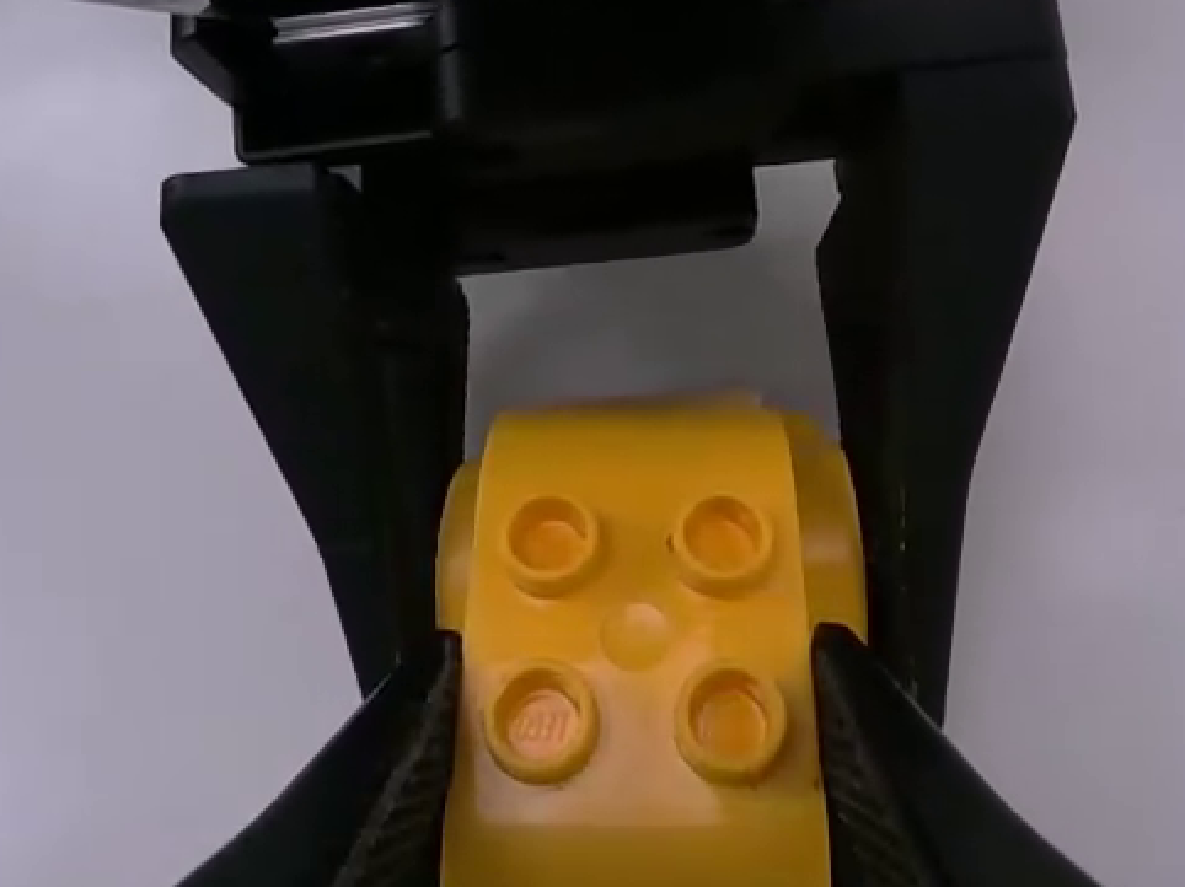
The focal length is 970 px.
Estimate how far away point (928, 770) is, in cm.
6.5
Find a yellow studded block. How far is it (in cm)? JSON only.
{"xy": [645, 556], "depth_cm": 9.5}
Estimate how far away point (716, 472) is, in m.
0.10
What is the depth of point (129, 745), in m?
0.14
